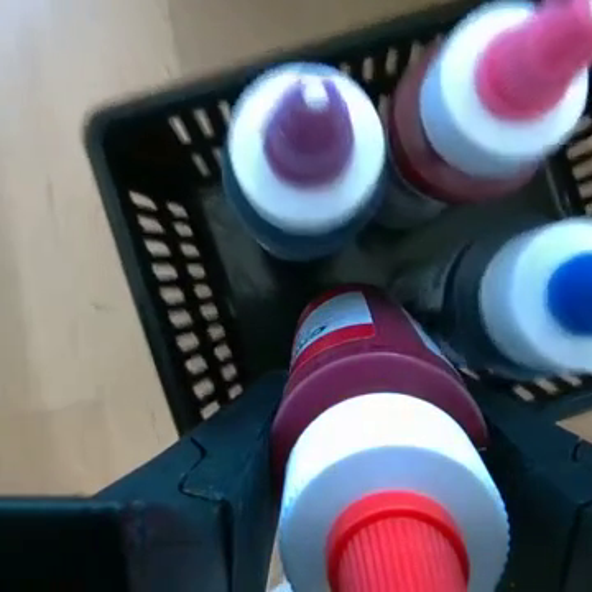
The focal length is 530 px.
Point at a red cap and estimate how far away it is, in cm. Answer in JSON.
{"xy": [395, 541], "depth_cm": 5.2}
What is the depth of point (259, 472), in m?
0.07
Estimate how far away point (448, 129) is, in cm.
9.6
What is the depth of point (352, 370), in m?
0.07
